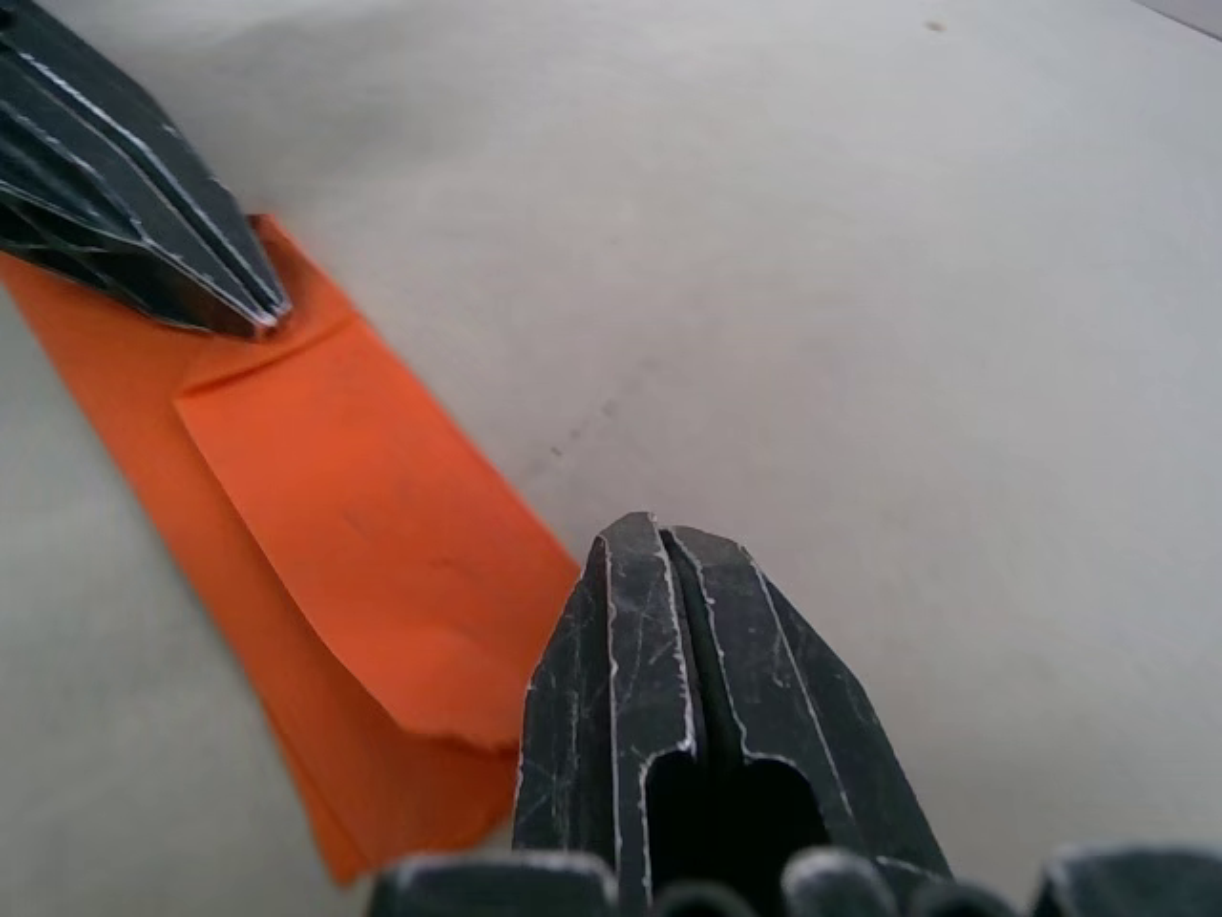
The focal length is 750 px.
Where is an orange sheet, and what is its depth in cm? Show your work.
Pixel: (379, 581)
Opposite edges: (189, 577), (455, 428)
Apparent size = √((455 - 189)² + (577 - 428)²) = 305 px
True size ≈ 4.0 cm
Depth = focal length × true size / apparent size = 750 × 4.0 / 305 = 9.8 cm
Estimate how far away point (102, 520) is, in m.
0.10
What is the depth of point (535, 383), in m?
0.12
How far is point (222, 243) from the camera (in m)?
0.11
